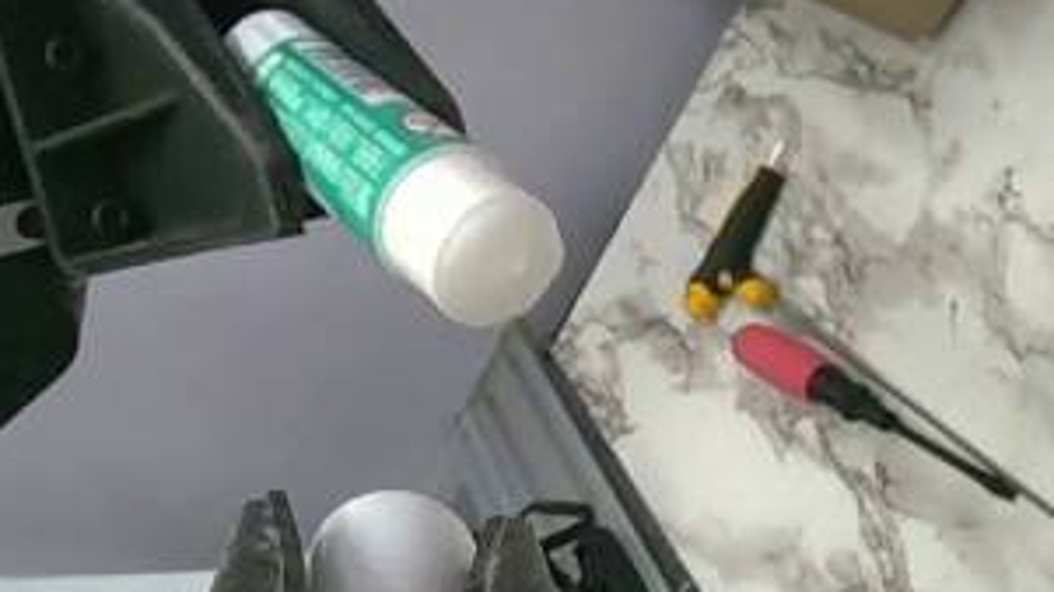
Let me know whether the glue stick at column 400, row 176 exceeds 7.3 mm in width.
yes
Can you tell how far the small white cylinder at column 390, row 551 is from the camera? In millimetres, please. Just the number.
140
